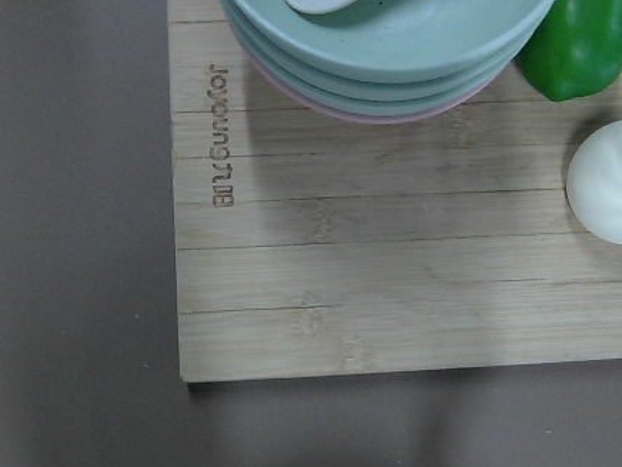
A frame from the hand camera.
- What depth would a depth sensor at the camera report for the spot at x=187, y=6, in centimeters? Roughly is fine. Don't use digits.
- thirty-three centimetres
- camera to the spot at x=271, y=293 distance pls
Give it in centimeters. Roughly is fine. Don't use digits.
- thirty-two centimetres
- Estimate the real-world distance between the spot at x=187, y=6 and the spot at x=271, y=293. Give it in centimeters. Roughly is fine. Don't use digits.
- fifteen centimetres
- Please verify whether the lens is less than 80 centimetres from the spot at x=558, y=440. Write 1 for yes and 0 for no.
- 1
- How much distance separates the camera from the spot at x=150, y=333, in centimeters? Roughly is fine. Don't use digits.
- thirty-four centimetres
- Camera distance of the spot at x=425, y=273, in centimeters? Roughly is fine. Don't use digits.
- thirty-two centimetres
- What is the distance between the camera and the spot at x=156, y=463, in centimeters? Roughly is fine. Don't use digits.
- thirty-three centimetres
